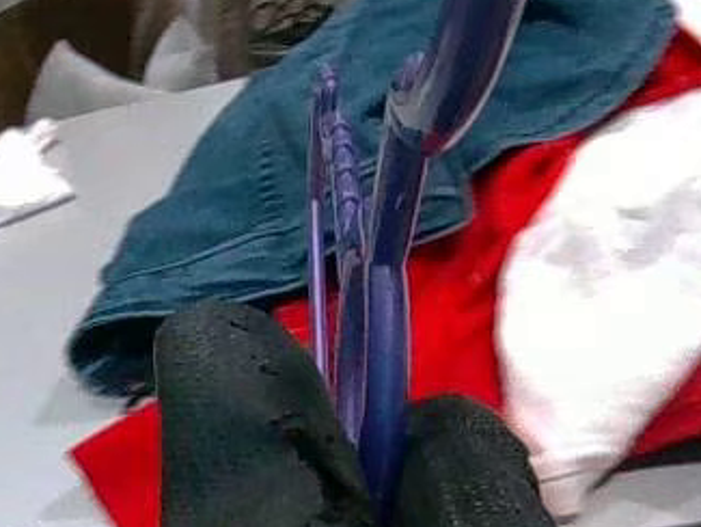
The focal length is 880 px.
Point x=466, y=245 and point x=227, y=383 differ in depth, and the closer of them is point x=227, y=383.
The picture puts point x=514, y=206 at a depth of 34.2 centimeters.
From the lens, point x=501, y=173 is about 36.5 centimeters away.
